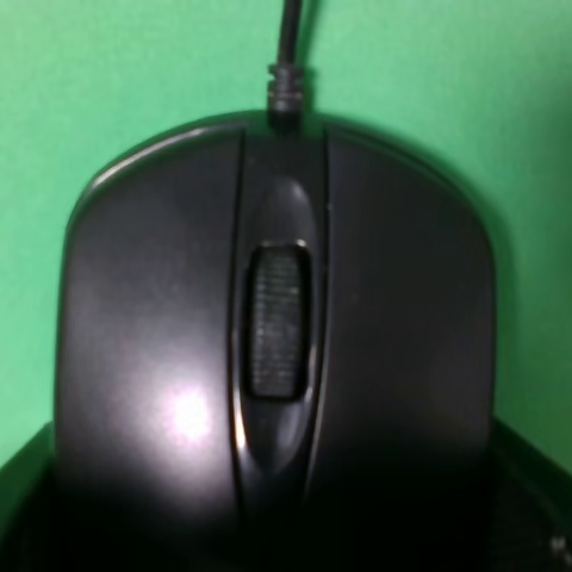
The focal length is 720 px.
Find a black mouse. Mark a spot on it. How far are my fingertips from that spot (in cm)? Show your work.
Where the fingertips would meet: at (253, 466), depth ≈ 12.4 cm
Black mouse: at (277, 328), depth ≈ 8.8 cm
Forward = object depth − fingertip depth = 8.8 − 12.4 = -3.6 cm
Right of the fingertips ≈ 0.2 cm
Down from the fingertips ≈ -2.5 cm
Total distance = √(forward² + right² + down²) = √((-3.6)² + 0.2² + (-2.5)²) = 4.4 cm
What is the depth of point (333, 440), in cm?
8.8
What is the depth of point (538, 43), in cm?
10.9
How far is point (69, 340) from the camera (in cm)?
9.1
